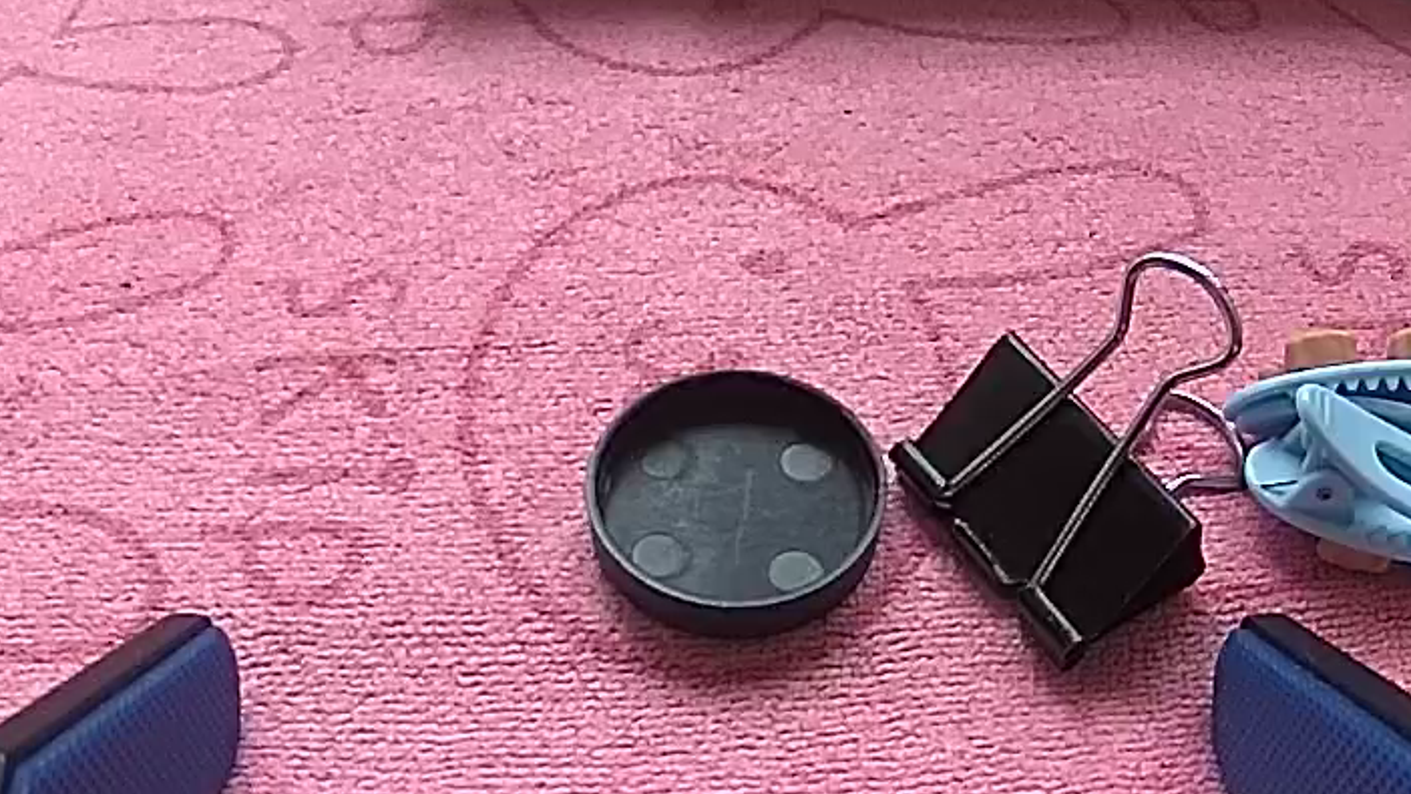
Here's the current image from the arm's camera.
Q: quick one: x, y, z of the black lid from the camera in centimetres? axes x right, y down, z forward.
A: 0.0, 2.6, 17.3
